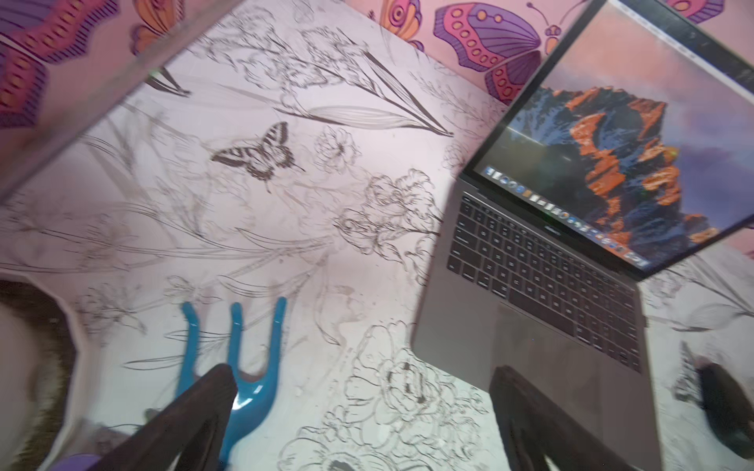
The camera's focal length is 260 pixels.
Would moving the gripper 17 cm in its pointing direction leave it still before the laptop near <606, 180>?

Yes

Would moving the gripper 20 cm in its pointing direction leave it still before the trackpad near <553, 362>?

No

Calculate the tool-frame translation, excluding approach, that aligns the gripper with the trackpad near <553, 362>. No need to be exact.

To line the gripper up with the trackpad near <553, 362> in its own frame, it should move 0.21 m to the right and 0.16 m down.

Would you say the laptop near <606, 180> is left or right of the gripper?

To grasp the laptop near <606, 180>, the jaws have to slide right.

